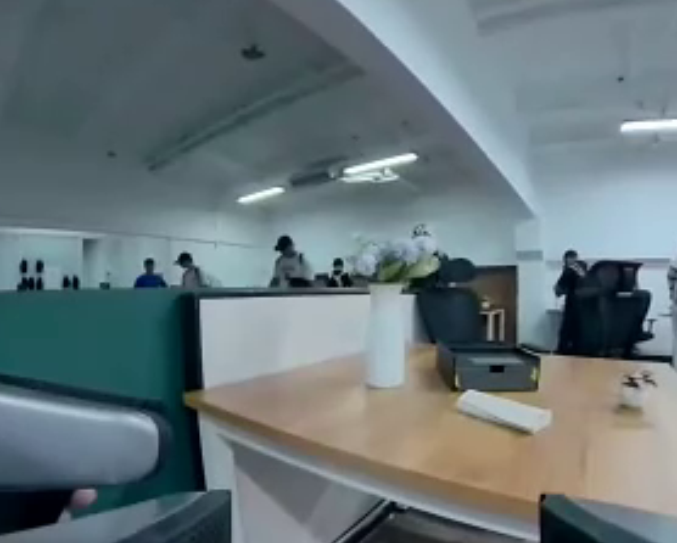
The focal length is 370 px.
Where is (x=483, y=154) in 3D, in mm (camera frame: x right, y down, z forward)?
(1207, -1016, 2954)

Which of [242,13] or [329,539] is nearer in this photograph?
[329,539]

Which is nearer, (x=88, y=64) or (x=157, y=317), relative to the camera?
(x=157, y=317)

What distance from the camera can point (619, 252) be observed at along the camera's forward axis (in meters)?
4.186

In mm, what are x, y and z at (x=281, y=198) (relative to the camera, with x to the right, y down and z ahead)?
(-1037, -1327, 6684)

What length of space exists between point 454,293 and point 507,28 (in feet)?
9.051

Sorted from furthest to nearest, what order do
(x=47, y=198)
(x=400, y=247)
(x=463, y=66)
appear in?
(x=47, y=198) → (x=463, y=66) → (x=400, y=247)

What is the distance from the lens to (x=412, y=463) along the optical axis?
1.379 feet

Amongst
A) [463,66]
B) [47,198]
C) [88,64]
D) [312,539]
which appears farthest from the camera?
[47,198]

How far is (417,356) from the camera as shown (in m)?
1.167

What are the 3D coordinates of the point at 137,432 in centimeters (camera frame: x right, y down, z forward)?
(-6.6, 5.0, 10.6)

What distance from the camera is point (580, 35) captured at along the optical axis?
285.9cm

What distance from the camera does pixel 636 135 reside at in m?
4.019

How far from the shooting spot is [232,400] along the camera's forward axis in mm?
688

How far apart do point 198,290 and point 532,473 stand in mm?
718

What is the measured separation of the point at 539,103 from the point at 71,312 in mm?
5144

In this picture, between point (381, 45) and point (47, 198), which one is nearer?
point (381, 45)

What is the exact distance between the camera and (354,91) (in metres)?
4.236

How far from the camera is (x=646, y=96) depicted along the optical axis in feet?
11.260

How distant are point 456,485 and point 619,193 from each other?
17.985ft

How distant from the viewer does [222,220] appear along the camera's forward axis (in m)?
6.384

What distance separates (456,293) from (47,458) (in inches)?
71.98

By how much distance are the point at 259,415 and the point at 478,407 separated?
0.385m
